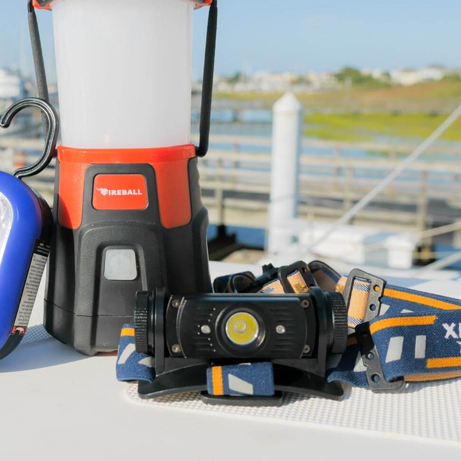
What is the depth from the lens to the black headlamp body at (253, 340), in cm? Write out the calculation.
Opposite edges: (135, 342), (346, 342)
Real span across the view ≈ 8.4 cm
Span in pixels = 346 - 135 = 211 px
Focal length ≈ 600 px
Distance = focal length * real span / span in pixels = 600 * 8.4 / 211 = 23.9 cm
